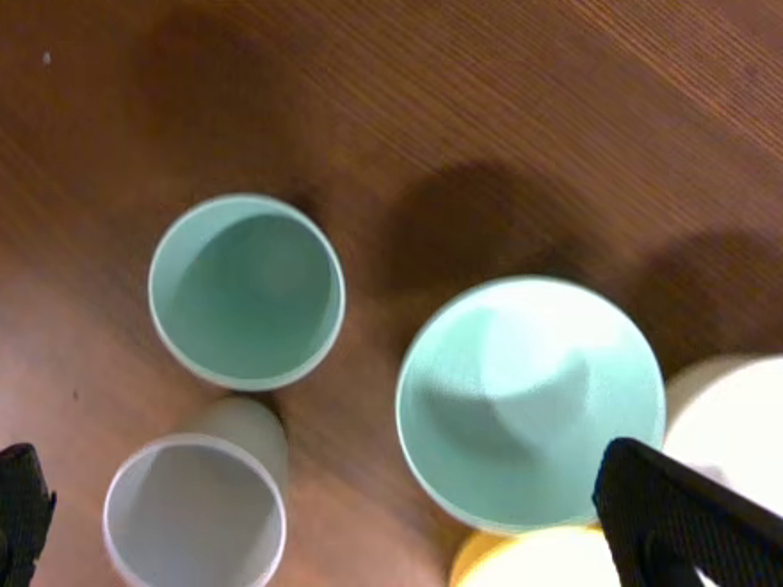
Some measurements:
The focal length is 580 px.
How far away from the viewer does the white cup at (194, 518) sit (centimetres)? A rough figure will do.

About 29 centimetres from the camera.

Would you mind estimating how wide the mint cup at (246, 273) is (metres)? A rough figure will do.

0.08 metres, roughly.

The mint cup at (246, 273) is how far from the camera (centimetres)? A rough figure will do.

31 centimetres, roughly.

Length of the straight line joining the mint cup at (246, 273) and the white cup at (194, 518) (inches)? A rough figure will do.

Looks like 5 inches.

